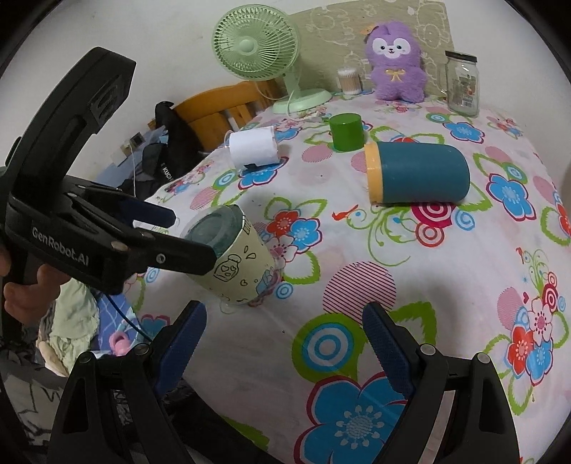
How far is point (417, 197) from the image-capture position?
178mm

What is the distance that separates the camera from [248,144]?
297mm

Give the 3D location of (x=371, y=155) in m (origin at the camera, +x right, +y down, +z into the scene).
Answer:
(0.081, -0.082, 0.179)

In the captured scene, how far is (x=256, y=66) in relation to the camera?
38.1cm

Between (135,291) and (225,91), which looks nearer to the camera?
(135,291)

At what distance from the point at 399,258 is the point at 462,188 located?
97 millimetres

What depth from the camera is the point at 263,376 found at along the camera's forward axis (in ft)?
0.475

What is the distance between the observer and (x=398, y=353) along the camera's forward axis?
6.9cm

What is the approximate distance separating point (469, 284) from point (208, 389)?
232 mm

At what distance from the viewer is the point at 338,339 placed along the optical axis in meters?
0.146

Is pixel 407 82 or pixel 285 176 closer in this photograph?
pixel 285 176

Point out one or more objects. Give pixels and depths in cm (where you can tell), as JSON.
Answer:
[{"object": "glass cup", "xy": [232, 257]}, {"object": "table", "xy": [357, 250], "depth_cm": 18.8}, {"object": "white-sleeved glass", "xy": [252, 146]}, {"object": "green cylinder", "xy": [345, 131], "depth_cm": 27.2}]

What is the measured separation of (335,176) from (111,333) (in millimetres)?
987

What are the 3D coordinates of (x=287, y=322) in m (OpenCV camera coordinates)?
(0.003, 0.062, 0.169)

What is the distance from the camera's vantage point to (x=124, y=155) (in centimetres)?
101.1

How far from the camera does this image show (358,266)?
178 millimetres

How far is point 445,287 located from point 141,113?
1.626m

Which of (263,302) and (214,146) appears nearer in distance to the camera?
(263,302)
